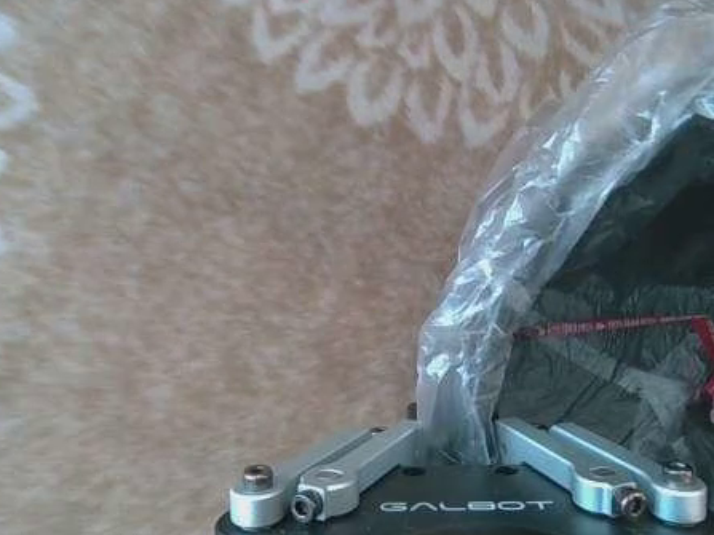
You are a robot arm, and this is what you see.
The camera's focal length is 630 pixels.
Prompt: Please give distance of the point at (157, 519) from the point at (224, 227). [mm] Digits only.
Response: 197

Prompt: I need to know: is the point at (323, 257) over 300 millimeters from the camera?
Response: yes

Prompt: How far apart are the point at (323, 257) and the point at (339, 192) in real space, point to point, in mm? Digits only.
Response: 50

